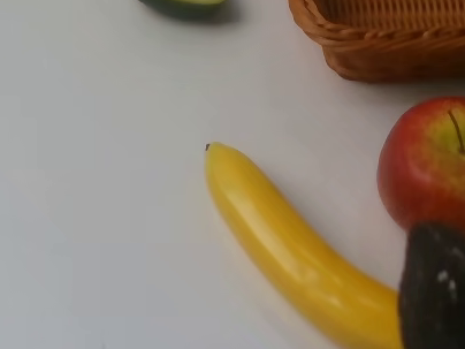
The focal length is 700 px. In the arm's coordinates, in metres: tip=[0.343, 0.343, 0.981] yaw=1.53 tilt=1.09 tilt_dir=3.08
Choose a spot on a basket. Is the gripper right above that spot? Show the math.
Basket: at (376, 48)
Where the gripper would land: below the picture
Error right in the picture ≈ 0.135 m
Error up in the picture ≈ 0.218 m
Picture right, in the arm's axes = (cos(yaw), sin(yaw)) = (cos(1.53), sin(1.53)) = (0.041, 0.999)
Picture up, in the arm's axes = (-sin(yaw), cos(yaw)) = (-0.999, 0.041)
Move = error right × picture right + error up × picture up = 0.135 × (0.041, 0.999) + 0.218 × (-0.999, 0.041) = (-0.212, 0.144) m
New position = tip + move = (0.343, 0.343) + (-0.212, 0.144) = (0.131, 0.487) m
Distance to move = √((-0.212)² + 0.144²) = 0.256 m
Lined up (within 0.02 m)? 0.256 ≥ 0.02, so no
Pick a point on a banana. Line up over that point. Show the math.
Banana: at (289, 251)
Where the gripper would land: below the picture
Error right in the picture ≈ 0.077 m
Error up in the picture ≈ 0.107 m
Picture right, in the arm's axes = (cos(yaw), sin(yaw)) = (cos(1.53), sin(1.53)) = (0.041, 0.999)
Picture up, in the arm's axes = (-sin(yaw), cos(yaw)) = (-0.999, 0.041)
Move = error right × picture right + error up × picture up = 0.077 × (0.041, 0.999) + 0.107 × (-0.999, 0.041) = (-0.104, 0.081) m
New position = tip + move = (0.343, 0.343) + (-0.104, 0.081) = (0.239, 0.424) m
Distance to move = √((-0.104)² + 0.081²) = 0.132 m
Lined up before the move (within 0.02 m)? 0.132 ≥ 0.02, so no
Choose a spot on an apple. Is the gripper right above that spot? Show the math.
Apple: at (449, 164)
Where the gripper would land: below the picture
Error right in the picture ≈ 0.155 m
Error up in the picture ≈ 0.138 m
Picture right, in the arm's axes = (cos(yaw), sin(yaw)) = (cos(1.53), sin(1.53)) = (0.041, 0.999)
Picture up, in the arm's axes = (-sin(yaw), cos(yaw)) = (-0.999, 0.041)
Move = error right × picture right + error up × picture up = 0.155 × (0.041, 0.999) + 0.138 × (-0.999, 0.041) = (-0.132, 0.161) m
New position = tip + move = (0.343, 0.343) + (-0.132, 0.161) = (0.211, 0.504) m
Distance to move = √((-0.132)² + 0.161²) = 0.208 m
Lined up (within 0.02 m)? 0.208 ≥ 0.02, so no
